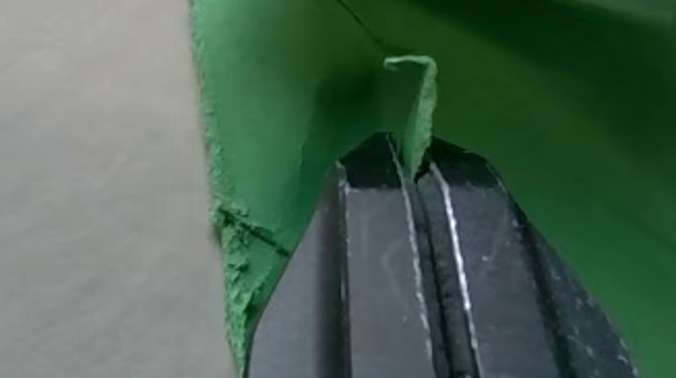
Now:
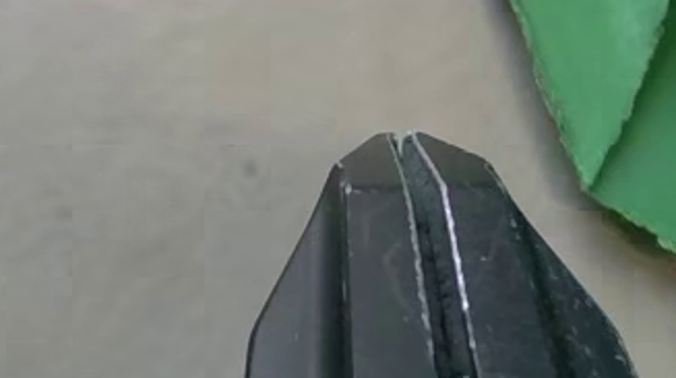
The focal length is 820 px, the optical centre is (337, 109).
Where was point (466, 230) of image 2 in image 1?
on the gripper
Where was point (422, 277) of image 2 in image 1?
on the gripper
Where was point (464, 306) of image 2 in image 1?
on the gripper
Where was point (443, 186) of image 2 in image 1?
on the gripper
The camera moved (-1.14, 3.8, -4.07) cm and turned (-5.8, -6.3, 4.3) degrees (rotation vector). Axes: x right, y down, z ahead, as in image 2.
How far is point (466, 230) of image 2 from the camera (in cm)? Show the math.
Same point in image 1: it moves with the camera, so can't triangulate
Estimated depth ≈ 7.0 cm
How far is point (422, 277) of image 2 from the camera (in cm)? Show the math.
Same point in image 1: it moves with the camera, so can't triangulate
Estimated depth ≈ 6.7 cm
